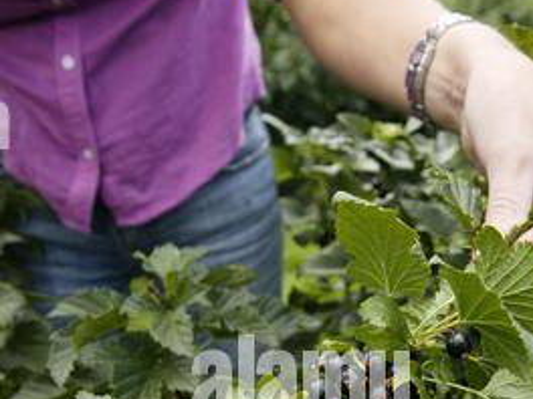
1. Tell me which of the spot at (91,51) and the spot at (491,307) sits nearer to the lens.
the spot at (491,307)
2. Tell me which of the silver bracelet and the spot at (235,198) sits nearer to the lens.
the silver bracelet
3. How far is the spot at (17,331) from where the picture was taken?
118.3cm
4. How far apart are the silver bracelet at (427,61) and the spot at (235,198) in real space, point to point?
27.5cm
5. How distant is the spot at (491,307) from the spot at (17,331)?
51.6cm
